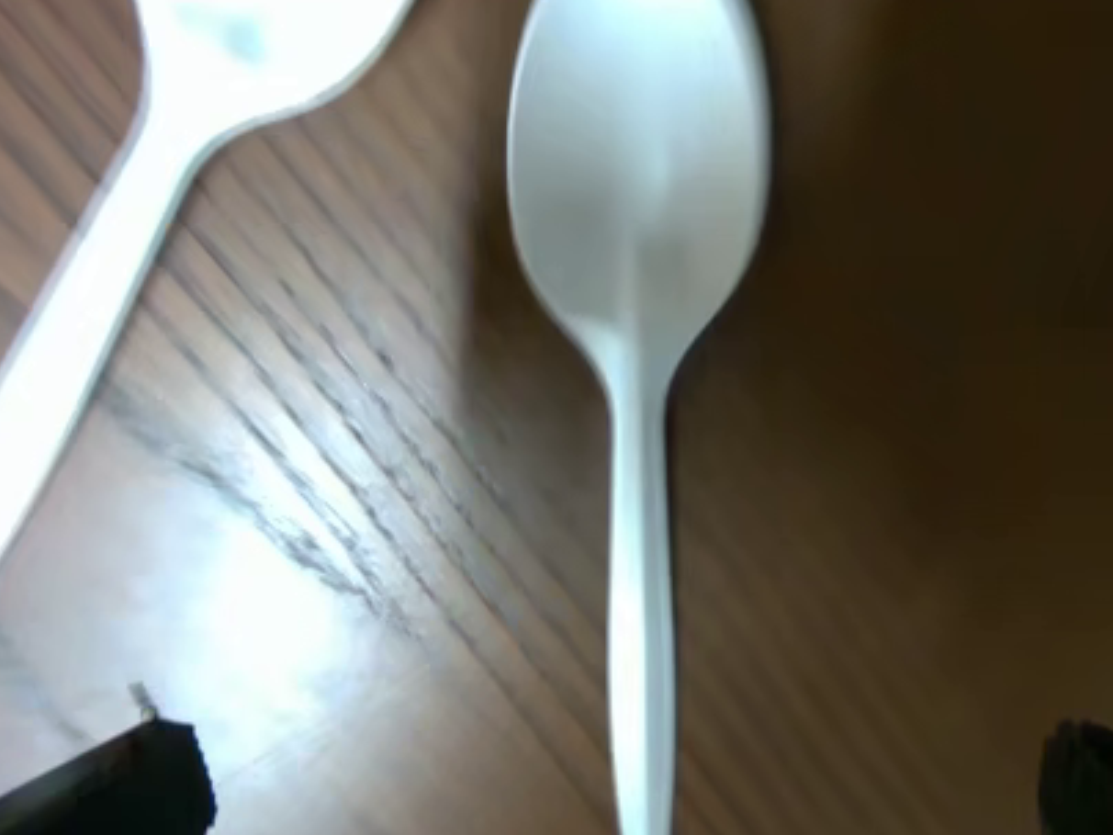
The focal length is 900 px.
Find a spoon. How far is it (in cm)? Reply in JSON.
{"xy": [640, 133], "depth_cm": 13.2}
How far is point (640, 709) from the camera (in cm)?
16.9
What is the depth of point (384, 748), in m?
0.17
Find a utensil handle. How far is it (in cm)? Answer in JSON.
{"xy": [45, 376], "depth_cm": 14.5}
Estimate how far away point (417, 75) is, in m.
0.14
